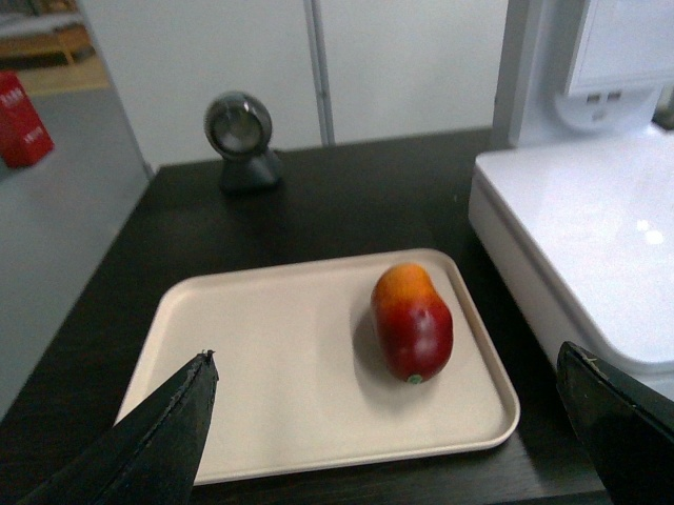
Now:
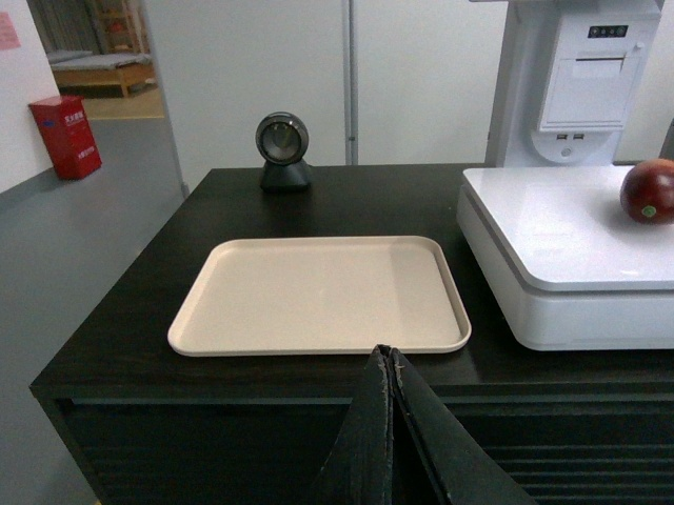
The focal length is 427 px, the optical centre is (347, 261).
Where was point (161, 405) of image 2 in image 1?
out of view
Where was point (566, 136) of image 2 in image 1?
[598, 96]
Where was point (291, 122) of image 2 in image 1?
[247, 106]
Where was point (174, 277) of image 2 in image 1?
[117, 342]
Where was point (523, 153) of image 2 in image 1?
[544, 121]
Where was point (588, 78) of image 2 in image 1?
[634, 17]
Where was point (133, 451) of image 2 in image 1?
out of view
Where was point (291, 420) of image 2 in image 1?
out of view
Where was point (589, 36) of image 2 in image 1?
out of view
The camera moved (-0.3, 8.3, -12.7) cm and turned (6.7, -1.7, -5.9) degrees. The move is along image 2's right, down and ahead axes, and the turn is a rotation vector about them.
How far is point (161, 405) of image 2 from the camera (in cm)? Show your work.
Same point in image 1: out of view, so can't triangulate
Estimated depth ≈ 39.1 cm
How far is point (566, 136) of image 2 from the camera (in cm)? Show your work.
Same point in image 1: (598, 96)
Lens distortion: small
Corrected for the turn = (598, 96) rotated by (-6.7, 1.7, 5.9) degrees = (619, 175)
Parallax in x = 619 - 566 = 53 px
Pixels from centre = 619 - 347 = 272 px
Depth = (focal length · move right - pixels from centre · move ahead) / parallax = (427 · (-0.3) - 272 · (-12.7)) / 53 = (-128.1 - (-3454.4)) / 53 = 3326.3 / 53 = 62.8 cm
